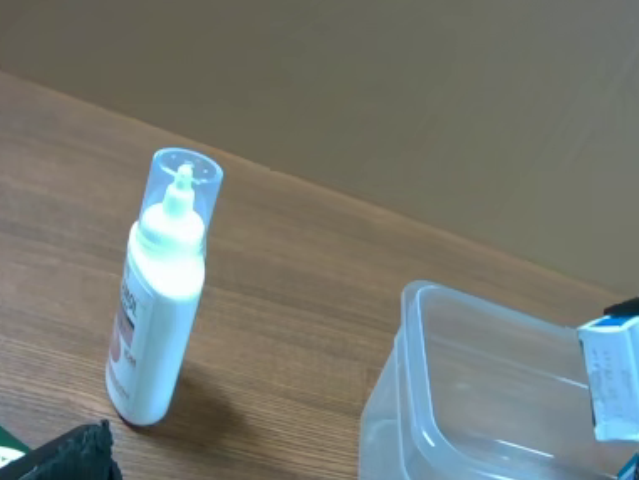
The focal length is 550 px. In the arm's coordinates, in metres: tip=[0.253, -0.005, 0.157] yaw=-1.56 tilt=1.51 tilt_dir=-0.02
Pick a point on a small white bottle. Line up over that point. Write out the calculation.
Small white bottle: at (166, 240)
Spot straight below the gripper: below the image
Error right in the image ~ -0.071 m
Error up in the image ~ 0.144 m
Image right, in the arm's axes = (cos(yaw), sin(yaw)) = (cos(-1.56), sin(-1.56)) = (0.011, -1.000)
Image up, in the arm's axes = (-sin(yaw), cos(yaw)) = (1.000, 0.011)
Move = error right * image right + error up * image up = -0.071 * (0.011, -1.000) + 0.144 * (1.000, 0.011) = (0.143, 0.073) m
Target = tip + move = (0.253, -0.005) + (0.143, 0.073) = (0.396, 0.068) m
Distance to move = sqrt(0.143**2 + 0.073**2) = 0.161 m
Already lined up (within 0.02 m)? 0.161 >= 0.02, so no
